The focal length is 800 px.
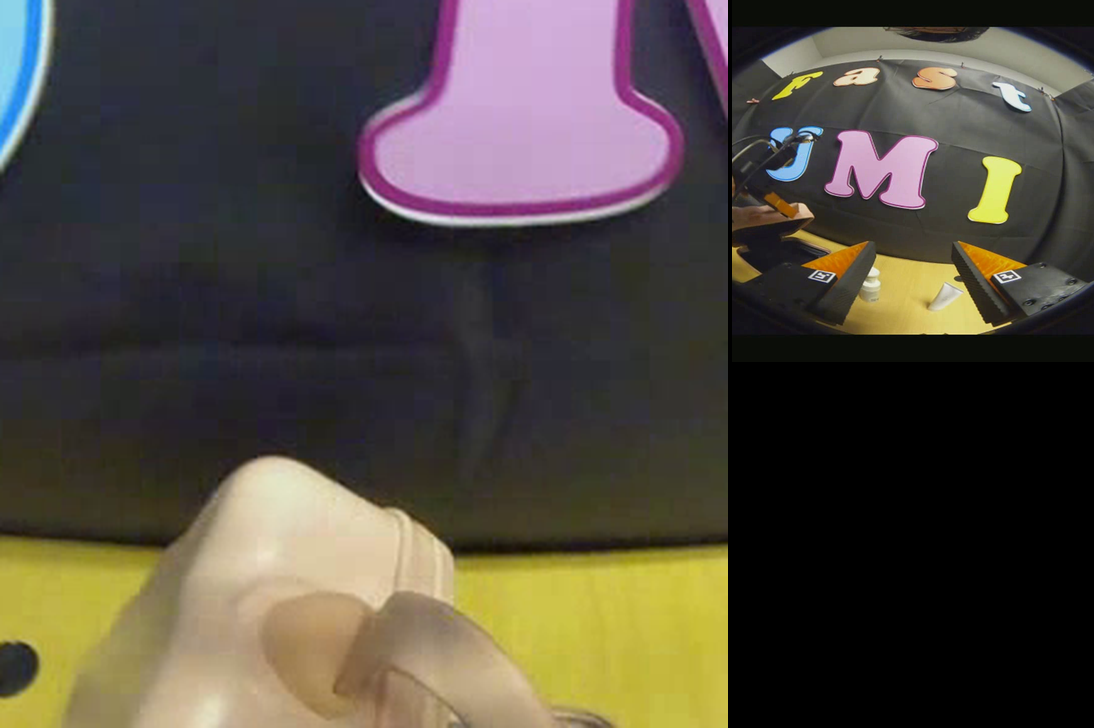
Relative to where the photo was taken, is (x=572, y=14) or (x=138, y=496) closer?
(x=572, y=14)

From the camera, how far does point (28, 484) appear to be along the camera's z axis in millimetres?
481

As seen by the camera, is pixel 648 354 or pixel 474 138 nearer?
pixel 474 138

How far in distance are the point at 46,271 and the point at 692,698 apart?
44.9 centimetres

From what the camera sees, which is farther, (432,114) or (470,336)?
(470,336)

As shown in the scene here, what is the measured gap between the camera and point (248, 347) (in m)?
0.35

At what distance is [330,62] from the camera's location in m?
0.26

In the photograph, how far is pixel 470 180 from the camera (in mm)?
279

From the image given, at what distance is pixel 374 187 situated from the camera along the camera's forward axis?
282 millimetres

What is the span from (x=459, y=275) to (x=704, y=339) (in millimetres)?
121

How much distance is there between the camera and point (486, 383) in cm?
36.1

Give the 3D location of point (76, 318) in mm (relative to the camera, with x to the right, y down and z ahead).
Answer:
(-131, -25, 340)

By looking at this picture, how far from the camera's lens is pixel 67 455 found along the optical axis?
43.8 centimetres

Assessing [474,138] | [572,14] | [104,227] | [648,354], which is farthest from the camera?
[648,354]

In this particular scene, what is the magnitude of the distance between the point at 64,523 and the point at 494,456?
32.2cm

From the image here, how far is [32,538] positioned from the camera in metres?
0.58

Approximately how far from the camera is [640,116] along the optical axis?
257 mm

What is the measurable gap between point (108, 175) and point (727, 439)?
338 mm

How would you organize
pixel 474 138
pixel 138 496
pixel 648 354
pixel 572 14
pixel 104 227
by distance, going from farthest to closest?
1. pixel 138 496
2. pixel 648 354
3. pixel 104 227
4. pixel 474 138
5. pixel 572 14

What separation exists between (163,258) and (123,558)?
361 millimetres

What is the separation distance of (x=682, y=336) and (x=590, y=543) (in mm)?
230

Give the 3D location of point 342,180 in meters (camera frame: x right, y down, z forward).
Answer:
(-0.011, -0.076, 0.285)

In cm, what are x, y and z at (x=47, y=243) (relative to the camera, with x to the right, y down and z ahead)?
(-13.5, -5.7, 31.0)
